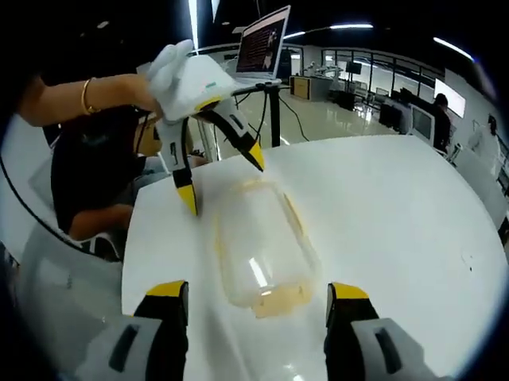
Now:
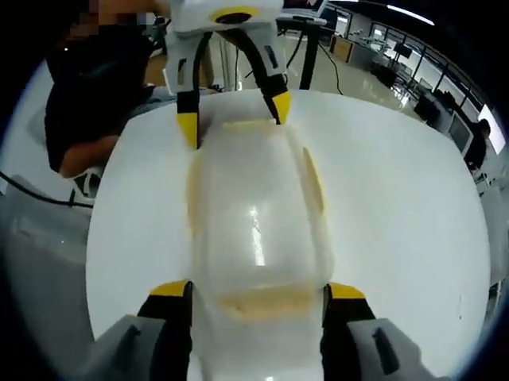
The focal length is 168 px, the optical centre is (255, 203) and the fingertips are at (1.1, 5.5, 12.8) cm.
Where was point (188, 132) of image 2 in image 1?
[188, 201]
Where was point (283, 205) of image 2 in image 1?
[276, 238]
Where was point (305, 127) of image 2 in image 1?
[281, 177]
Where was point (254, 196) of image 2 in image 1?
[254, 237]
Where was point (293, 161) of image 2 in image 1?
[278, 203]
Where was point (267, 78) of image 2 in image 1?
[240, 138]
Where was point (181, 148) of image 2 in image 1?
[185, 214]
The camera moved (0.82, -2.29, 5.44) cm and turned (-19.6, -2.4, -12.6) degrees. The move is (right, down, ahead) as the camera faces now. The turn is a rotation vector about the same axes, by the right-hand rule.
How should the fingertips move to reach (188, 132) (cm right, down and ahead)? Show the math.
Match in image 1: (188, 201)
Lens distortion: too large to triangulate
Depth by eye ≈ 15.9 cm
Right of the camera ≈ -7.2 cm
Down from the camera ≈ -7.7 cm
From the fingertips = (right, down, depth) − fingertips = (-7.2, -7.7, 15.9) − (1.1, 5.5, 12.8) = (-8.3, -13.2, 3.1) cm
Would closing now pinch that exact spot? no
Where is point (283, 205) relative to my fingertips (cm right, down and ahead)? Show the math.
Match in image 1: (276, 238)
Lens distortion: too large to triangulate
Depth by eye ≈ 14.9 cm
Right of the camera = (x − centre x) × depth / focal length = (283 − 255) × 14.9 / 168 = 2.5 cm
Down from the camera = (y − centre y) × depth / focal length = (205 − 203) × 14.9 / 168 = 0.2 cm
From the fingertips = (right, down, depth) − fingertips = (2.5, 0.2, 14.9) − (1.1, 5.5, 12.8) = (1.4, -5.3, 2.1) cm
Would closing now pinch that exact spot? no
